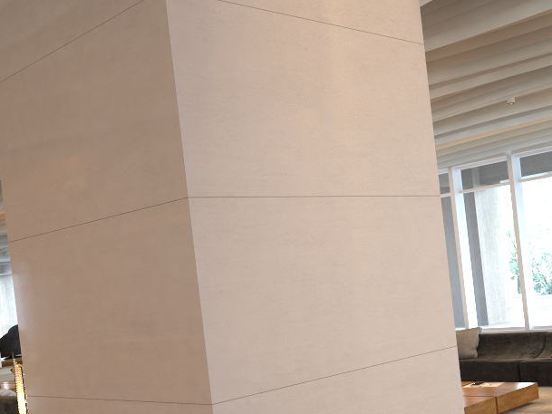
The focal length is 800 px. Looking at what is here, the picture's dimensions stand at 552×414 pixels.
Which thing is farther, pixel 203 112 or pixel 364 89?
pixel 364 89

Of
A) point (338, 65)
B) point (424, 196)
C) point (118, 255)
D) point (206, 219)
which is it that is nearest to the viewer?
point (206, 219)

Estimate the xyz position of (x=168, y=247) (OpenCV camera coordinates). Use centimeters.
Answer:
(-33, 13, 254)

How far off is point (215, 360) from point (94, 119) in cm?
96

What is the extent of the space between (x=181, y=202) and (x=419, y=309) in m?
1.12

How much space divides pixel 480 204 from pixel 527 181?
44.7 inches

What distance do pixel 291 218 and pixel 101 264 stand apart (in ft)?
2.24

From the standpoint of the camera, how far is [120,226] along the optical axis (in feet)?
9.02

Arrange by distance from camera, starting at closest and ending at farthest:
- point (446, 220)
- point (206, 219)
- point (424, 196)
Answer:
point (206, 219) < point (424, 196) < point (446, 220)

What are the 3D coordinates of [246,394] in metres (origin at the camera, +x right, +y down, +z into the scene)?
(-0.09, 0.58, 2.49)

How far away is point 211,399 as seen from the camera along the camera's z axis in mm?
2403

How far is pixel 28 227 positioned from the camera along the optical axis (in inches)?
128

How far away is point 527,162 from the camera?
14.8 m

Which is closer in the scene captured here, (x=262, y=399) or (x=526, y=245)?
(x=262, y=399)

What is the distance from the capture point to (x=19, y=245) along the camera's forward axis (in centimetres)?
331

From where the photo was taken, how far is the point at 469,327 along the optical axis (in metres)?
15.5

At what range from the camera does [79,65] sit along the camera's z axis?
114 inches

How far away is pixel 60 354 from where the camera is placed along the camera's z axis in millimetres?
3099

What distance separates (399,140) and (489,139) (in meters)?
11.5

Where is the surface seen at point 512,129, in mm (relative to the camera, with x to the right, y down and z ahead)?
(4080, -1343, 13735)

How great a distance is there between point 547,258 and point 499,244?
42.4 inches

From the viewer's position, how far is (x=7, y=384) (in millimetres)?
15885

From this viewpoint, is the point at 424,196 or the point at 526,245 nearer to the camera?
the point at 424,196
